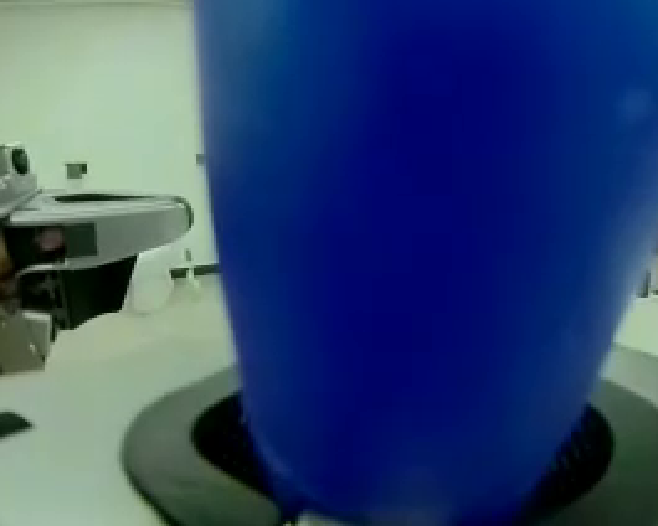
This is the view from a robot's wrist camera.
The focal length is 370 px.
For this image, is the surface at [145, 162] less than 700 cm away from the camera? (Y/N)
Y
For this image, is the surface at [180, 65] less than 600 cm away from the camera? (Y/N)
Y
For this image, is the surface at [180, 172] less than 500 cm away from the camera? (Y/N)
Y
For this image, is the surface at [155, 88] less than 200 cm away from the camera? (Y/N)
N
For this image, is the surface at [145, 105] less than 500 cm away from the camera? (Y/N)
Y
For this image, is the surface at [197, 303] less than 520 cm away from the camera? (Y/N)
Y
